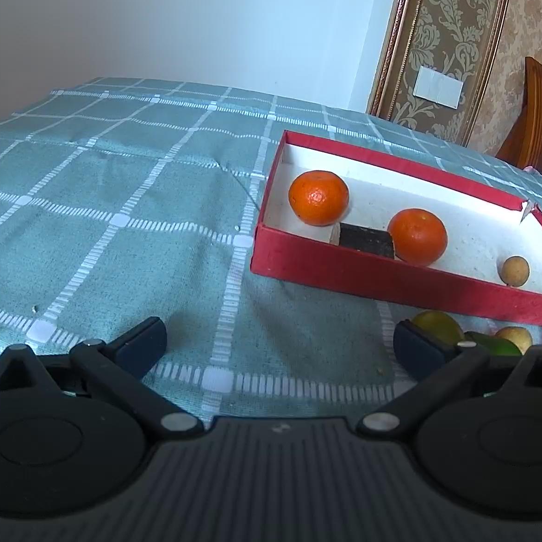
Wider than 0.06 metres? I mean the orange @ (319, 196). no
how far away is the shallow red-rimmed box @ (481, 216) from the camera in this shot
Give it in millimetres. 349 millimetres
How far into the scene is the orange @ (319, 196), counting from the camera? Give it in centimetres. 24.3 centimetres
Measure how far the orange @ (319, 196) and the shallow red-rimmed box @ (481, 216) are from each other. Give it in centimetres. 23.0 centimetres
